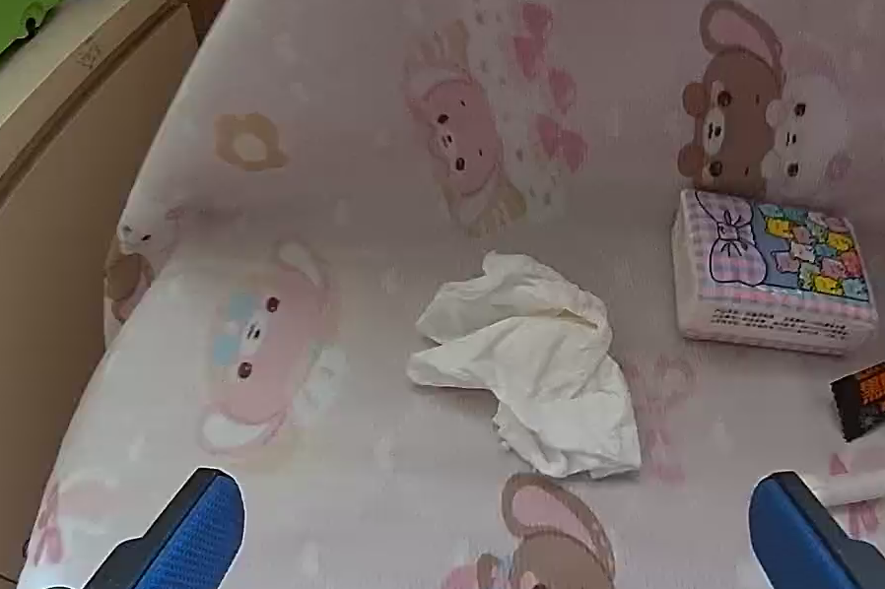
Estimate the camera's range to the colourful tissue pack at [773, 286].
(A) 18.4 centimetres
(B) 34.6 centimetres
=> A
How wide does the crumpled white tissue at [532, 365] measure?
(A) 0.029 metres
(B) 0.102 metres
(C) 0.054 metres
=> C
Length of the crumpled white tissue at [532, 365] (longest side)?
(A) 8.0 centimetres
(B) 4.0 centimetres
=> A
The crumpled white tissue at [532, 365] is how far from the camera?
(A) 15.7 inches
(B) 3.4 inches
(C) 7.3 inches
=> C
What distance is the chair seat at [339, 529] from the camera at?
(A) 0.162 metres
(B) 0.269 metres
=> A
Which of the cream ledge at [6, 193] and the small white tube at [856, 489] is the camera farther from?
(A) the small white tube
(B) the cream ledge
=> B
